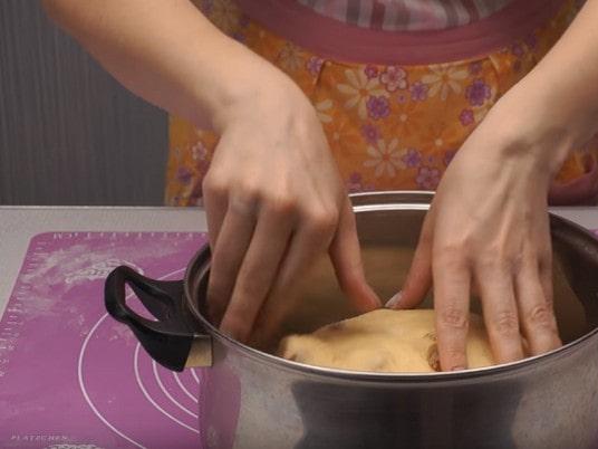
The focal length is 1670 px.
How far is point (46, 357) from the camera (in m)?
1.157
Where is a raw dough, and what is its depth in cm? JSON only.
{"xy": [383, 344], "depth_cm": 100.3}
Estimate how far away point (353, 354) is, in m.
0.995
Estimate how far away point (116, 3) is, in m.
1.138
